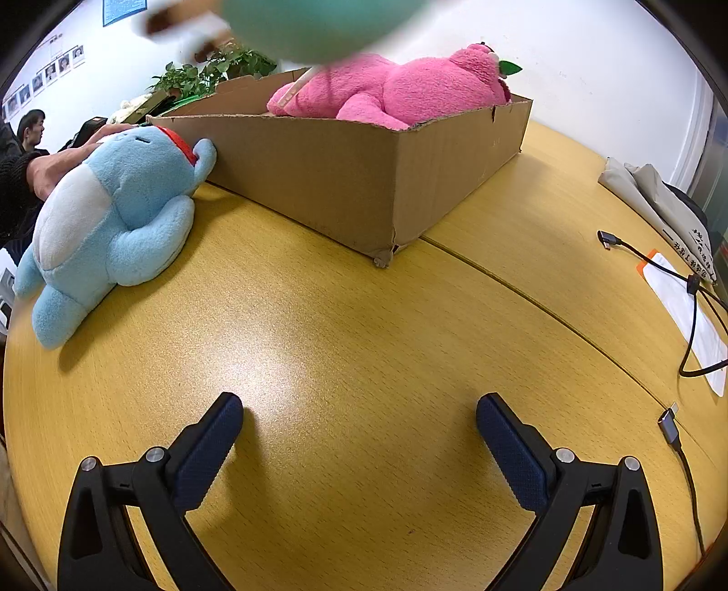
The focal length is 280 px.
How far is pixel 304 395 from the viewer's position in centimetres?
12.0

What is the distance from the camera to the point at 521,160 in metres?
0.30

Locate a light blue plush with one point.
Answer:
(113,222)

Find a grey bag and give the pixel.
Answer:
[659, 208]

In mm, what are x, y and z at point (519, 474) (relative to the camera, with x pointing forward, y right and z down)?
(68, 51, 51)

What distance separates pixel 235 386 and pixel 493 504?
0.13m

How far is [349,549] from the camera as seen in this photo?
0.264 feet

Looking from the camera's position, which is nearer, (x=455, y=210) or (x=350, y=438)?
(x=350, y=438)

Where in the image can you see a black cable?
[690, 290]

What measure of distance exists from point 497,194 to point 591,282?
12.3cm

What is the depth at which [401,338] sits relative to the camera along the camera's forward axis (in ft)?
0.45

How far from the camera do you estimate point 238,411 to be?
0.11 metres

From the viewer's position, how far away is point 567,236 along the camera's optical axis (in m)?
0.20

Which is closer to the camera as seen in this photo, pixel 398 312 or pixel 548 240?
pixel 398 312

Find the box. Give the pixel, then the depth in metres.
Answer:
(365, 176), 0.124 metres

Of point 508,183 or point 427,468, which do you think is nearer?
point 427,468

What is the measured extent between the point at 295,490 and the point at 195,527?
0.170 ft

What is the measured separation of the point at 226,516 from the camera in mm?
85

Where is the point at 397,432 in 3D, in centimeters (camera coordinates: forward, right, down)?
(11.0, 1.6, 4.9)

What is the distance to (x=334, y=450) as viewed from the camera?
10.5 centimetres

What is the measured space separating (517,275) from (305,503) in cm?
17.8

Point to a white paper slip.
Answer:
(686, 314)
